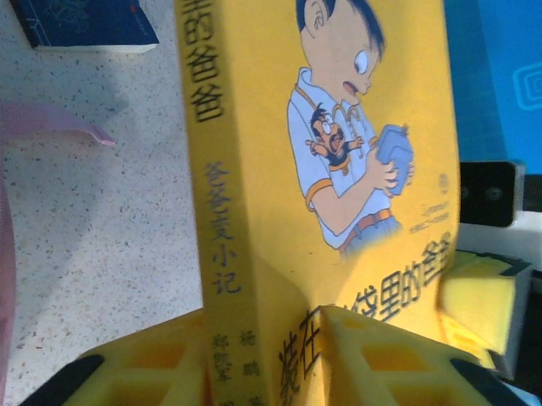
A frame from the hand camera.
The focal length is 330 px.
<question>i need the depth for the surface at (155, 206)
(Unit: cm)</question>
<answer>34.6 cm</answer>
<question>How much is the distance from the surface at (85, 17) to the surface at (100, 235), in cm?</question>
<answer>19.2 cm</answer>
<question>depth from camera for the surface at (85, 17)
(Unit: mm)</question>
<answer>286 mm</answer>
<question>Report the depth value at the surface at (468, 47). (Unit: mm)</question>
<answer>594 mm</answer>
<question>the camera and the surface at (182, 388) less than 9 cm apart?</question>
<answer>yes</answer>
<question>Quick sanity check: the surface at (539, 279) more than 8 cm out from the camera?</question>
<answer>yes</answer>
